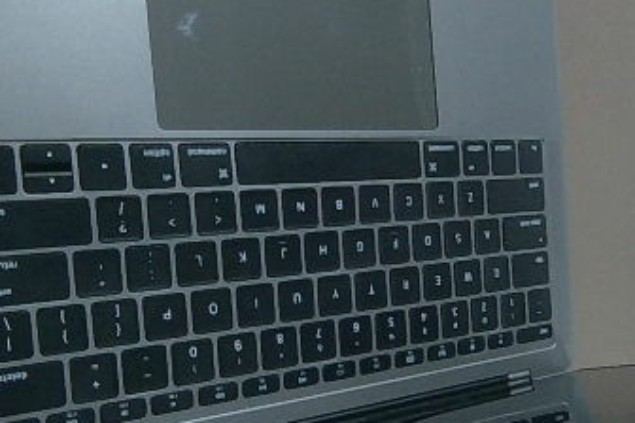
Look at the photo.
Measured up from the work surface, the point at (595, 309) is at 0.0 centimeters.
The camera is 31.7 centimeters above the work surface.
